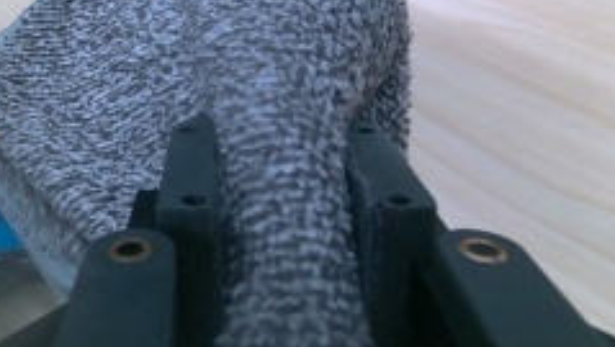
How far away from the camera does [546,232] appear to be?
20.7 cm

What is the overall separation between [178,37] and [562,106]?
0.558 feet

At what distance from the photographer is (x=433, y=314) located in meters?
0.07

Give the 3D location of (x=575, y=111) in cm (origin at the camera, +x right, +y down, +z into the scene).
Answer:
(10.1, -2.4, 23.0)

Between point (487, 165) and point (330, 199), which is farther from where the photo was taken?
point (487, 165)

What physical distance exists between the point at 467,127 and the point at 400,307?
162mm

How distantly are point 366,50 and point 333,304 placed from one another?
6.1cm

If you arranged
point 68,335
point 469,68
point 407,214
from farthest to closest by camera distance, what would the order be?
point 469,68, point 407,214, point 68,335

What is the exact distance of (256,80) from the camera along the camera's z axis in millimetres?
95

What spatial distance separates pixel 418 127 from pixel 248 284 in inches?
6.53

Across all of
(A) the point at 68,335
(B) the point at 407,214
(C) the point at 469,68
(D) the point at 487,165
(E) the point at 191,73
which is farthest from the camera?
(C) the point at 469,68

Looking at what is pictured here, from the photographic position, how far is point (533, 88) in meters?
0.24

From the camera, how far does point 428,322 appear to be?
0.07m

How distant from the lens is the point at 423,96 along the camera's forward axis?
238 millimetres

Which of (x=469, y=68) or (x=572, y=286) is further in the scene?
(x=469, y=68)

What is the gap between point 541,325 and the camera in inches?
2.42

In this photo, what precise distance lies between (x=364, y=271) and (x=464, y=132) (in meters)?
0.16

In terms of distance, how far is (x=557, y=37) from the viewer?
0.814 feet

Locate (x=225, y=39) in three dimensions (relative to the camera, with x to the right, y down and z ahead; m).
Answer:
(-0.016, -0.025, 0.103)

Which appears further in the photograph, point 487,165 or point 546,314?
point 487,165

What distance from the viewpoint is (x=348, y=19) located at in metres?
0.12

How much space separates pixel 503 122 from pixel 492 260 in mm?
168

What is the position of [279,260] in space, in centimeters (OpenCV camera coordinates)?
(-0.4, 1.2, 7.7)
